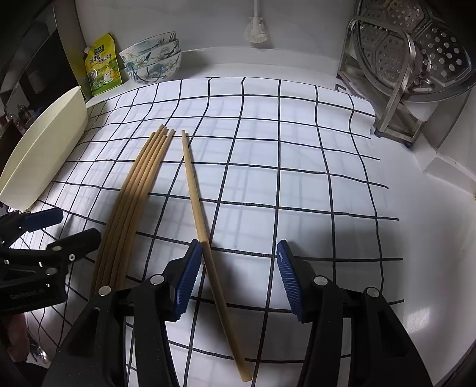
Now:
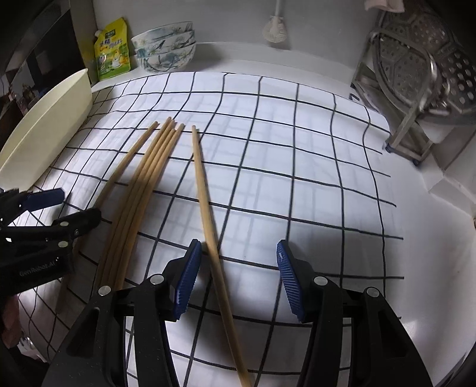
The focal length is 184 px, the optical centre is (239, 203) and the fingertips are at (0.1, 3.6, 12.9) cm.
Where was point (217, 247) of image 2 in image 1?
[209, 239]
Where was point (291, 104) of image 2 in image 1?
[275, 100]
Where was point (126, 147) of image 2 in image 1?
[122, 156]
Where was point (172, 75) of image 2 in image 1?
[160, 85]
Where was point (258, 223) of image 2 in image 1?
[247, 214]
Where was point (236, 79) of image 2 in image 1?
[221, 82]
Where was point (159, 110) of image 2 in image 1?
[151, 119]
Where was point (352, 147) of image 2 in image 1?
[338, 135]
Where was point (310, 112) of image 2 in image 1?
[295, 106]
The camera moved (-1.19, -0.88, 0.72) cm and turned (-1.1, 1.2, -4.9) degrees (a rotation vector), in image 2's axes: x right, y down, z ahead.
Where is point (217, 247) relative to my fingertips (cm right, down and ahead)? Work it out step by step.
Same point in image 1: (209, 239)
Lens distortion: small
Without the rotation = (209, 239) rotated by (1.1, -1.2, 4.9) degrees = (202, 233)
Parallax in x = 202 - 217 = -15 px
Pixels from centre = 202 - 239 = -37 px
Depth = (focal length * move right - pixels from centre * move ahead) / parallax = (184 * (-1.19) - (-37) * 0.72) / (-15) = (-218.96 - (-26.64)) / (-15) = -192.32 / (-15) = 12.8 cm
Right of the camera ~ -1.6 cm
Down from the camera ~ 3.2 cm
Offset = (right, down, depth) - fingertips = (-1.6, 3.2, 12.8) - (0.1, 3.6, 12.9) = (-1.7, -0.4, -0.1) cm
Between the fingers? yes
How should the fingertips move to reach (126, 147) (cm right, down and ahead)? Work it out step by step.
Same point in image 1: (122, 156)
Lens distortion: too large to triangulate
Estimated depth ~ 17.4 cm
Right of the camera ~ -12.9 cm
Down from the camera ~ -6.4 cm
Offset = (right, down, depth) - fingertips = (-12.9, -6.4, 17.4) - (0.1, 3.6, 12.9) = (-13.0, -10.0, 4.5) cm
Between the fingers? no
